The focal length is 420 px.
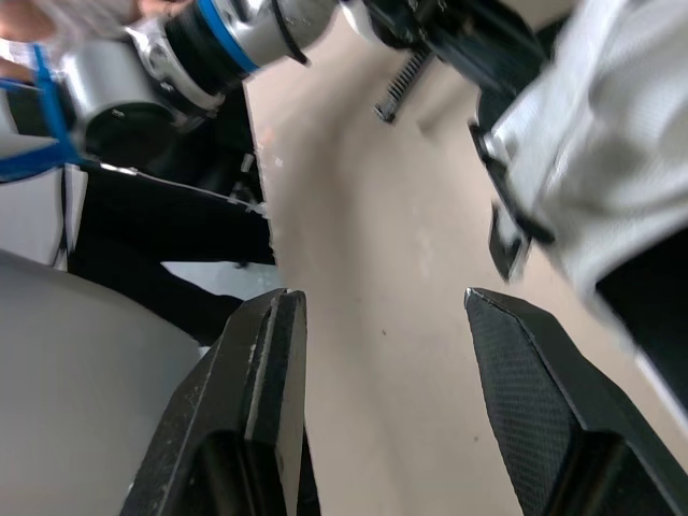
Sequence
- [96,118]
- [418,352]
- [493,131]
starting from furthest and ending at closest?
[96,118]
[418,352]
[493,131]

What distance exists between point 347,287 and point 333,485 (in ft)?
0.344

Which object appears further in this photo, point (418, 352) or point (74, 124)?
point (74, 124)

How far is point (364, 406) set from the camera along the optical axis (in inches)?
8.36

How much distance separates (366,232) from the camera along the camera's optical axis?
0.254m

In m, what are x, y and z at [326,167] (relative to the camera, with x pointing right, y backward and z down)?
(-0.014, -0.303, -0.067)

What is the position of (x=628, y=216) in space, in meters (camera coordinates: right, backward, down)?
(0.066, -0.097, -0.010)

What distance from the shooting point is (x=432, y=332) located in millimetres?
201

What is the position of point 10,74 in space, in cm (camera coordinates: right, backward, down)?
(-21.5, -26.5, -11.9)

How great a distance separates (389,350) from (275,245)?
0.139 metres

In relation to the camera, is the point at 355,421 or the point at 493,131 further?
the point at 355,421

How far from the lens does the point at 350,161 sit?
0.286m

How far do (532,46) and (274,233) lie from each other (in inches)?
8.52

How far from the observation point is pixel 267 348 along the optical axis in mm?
69

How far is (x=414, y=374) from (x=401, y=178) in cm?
11.3

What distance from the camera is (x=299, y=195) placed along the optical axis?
316 millimetres

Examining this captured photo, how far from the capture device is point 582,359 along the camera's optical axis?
0.068 m

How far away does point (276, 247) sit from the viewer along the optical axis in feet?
1.032

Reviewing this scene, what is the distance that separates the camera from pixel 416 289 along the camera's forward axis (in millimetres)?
216

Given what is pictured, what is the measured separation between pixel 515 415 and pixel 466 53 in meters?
0.153

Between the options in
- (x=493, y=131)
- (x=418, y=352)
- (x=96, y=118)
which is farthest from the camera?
(x=96, y=118)

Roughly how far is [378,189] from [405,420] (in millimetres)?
134

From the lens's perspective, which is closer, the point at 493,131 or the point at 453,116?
the point at 493,131
